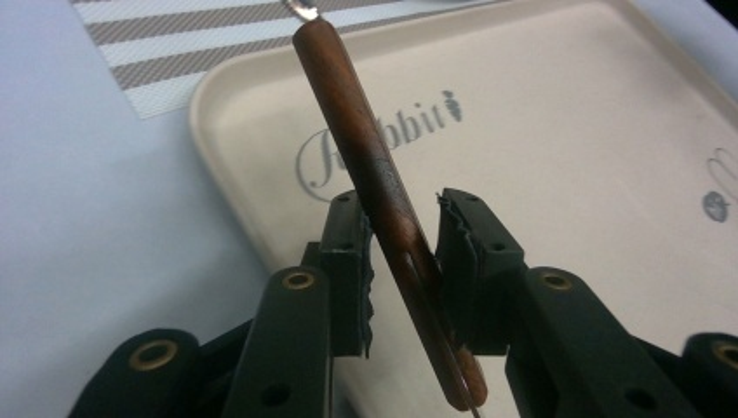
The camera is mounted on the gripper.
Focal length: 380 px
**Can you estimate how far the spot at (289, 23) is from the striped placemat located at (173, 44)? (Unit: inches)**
~2.2 in.

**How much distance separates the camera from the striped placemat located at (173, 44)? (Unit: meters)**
~0.154 m.

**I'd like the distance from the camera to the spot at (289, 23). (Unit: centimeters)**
~18.3 cm.

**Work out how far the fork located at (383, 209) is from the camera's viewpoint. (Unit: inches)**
~3.5 in.

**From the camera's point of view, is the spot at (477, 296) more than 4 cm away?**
Yes.

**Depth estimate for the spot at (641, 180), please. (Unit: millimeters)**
~227 mm.

